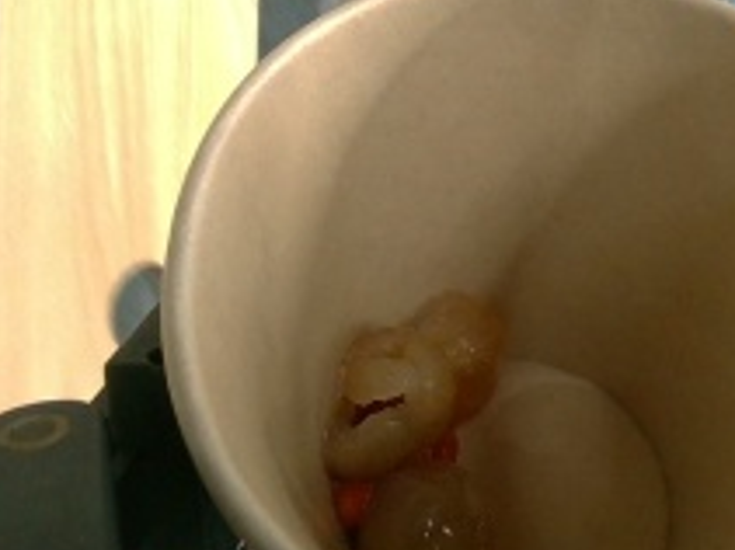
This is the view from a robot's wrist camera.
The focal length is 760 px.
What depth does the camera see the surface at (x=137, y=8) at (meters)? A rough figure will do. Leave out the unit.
0.39

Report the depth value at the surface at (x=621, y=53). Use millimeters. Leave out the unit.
90

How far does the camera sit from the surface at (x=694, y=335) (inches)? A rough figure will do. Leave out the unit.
4

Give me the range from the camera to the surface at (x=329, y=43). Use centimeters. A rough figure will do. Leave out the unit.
8

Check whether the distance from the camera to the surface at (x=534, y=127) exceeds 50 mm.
yes

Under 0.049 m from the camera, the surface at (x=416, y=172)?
no

